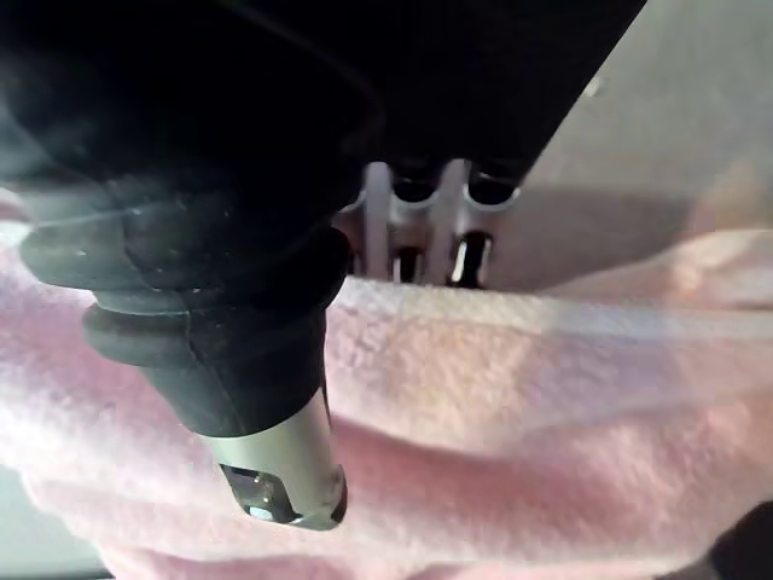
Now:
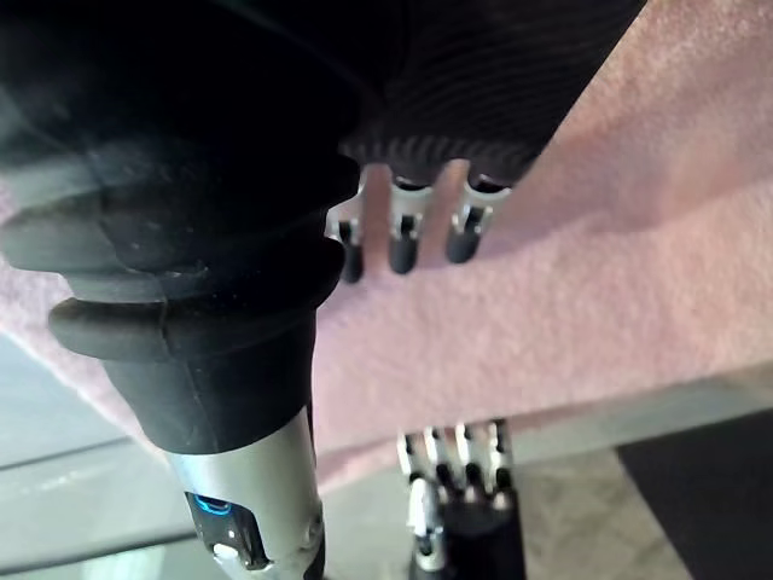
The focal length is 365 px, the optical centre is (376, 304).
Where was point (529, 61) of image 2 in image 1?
on the gripper
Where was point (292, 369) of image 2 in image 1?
on the gripper
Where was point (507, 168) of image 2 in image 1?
on the gripper
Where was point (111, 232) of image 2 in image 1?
on the gripper
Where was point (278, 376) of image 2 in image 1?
on the gripper
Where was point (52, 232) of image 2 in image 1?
on the gripper
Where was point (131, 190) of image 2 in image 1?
on the gripper
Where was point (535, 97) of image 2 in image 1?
on the gripper
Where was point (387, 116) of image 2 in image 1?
on the gripper
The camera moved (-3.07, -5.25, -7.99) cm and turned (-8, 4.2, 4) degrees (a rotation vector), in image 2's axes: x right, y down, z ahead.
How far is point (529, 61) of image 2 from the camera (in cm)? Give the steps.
In image 1: it moves with the camera, so can't triangulate
Depth ≈ 6.2 cm
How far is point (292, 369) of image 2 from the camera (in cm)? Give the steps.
In image 1: it moves with the camera, so can't triangulate
Depth ≈ 7.2 cm
